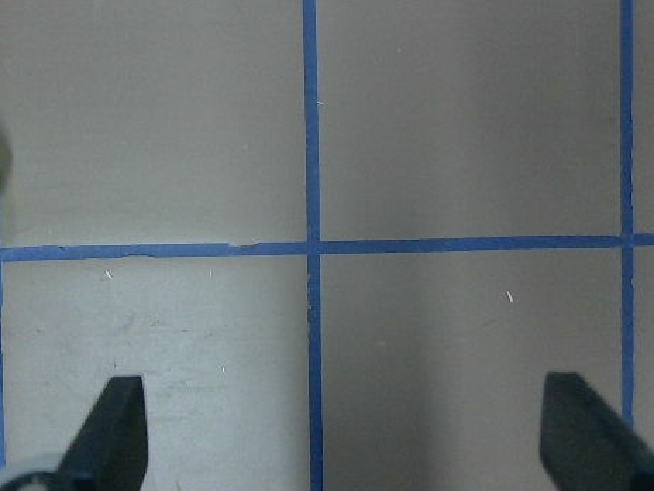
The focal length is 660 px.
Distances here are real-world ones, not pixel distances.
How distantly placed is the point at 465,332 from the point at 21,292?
0.333 metres

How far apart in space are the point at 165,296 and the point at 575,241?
0.312 meters

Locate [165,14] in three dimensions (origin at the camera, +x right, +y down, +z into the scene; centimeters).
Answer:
(-12.0, -17.1, 48.0)

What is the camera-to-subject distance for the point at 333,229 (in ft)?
1.624

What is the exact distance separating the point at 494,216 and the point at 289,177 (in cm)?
15.7

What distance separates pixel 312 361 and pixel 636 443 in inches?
15.38

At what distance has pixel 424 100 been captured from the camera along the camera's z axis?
497 millimetres

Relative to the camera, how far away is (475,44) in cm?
49.9

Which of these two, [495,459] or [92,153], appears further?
[495,459]

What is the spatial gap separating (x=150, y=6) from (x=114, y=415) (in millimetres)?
422

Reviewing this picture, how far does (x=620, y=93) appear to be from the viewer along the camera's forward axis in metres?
0.508

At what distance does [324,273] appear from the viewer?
495mm

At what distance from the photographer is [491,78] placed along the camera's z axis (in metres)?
0.500

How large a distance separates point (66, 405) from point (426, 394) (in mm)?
269

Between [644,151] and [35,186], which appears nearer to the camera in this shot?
[35,186]

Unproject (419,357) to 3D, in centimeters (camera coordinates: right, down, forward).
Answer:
(6.9, 8.4, 50.3)

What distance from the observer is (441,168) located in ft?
1.640

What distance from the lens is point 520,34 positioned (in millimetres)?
501

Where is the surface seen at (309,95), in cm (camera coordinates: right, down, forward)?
(-1.3, -11.2, 49.0)

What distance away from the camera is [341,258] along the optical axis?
0.496 metres
